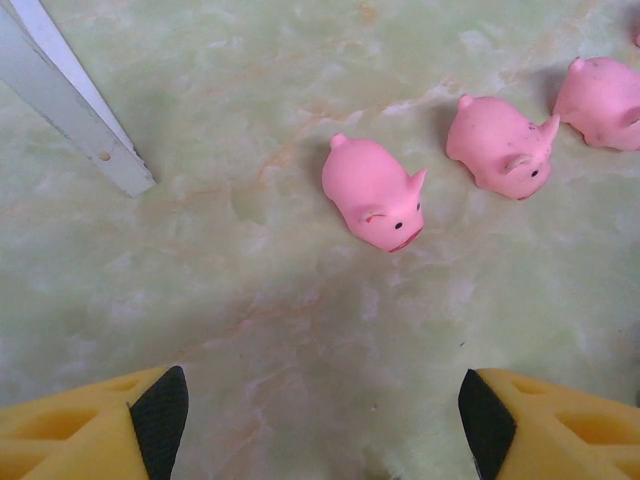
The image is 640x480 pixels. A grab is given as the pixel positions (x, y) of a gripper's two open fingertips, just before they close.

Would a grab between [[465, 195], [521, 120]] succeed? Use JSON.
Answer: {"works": true}

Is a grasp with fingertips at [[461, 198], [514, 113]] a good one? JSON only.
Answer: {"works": true}

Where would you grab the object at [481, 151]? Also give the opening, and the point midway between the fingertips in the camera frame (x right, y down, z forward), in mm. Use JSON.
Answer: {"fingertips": [[481, 237], [501, 84]], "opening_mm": 77, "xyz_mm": [76, -37, 172]}

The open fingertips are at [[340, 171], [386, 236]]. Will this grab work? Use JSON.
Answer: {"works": false, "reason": "too_narrow"}

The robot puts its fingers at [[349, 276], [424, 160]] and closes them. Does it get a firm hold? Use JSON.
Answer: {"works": true}

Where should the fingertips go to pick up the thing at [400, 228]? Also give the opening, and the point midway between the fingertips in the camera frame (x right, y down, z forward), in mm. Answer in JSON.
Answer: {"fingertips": [[323, 243], [409, 160]], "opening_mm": 53, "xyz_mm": [20, -16, 164]}

